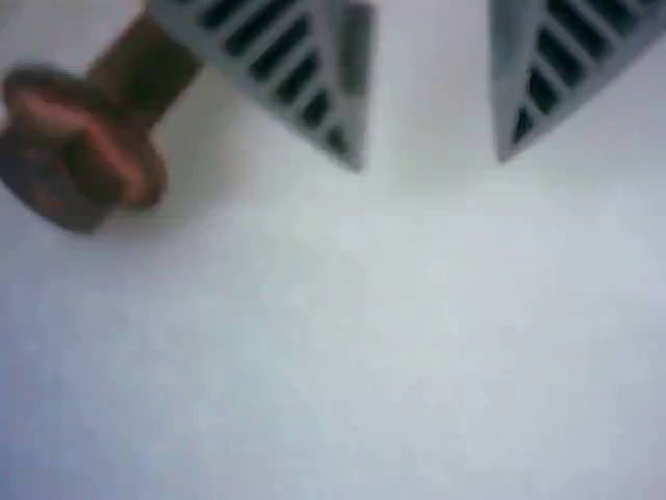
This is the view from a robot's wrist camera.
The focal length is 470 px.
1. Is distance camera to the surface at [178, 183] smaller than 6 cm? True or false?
false
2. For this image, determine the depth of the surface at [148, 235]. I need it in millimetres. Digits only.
150
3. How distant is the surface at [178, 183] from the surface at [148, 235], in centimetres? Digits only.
2.1
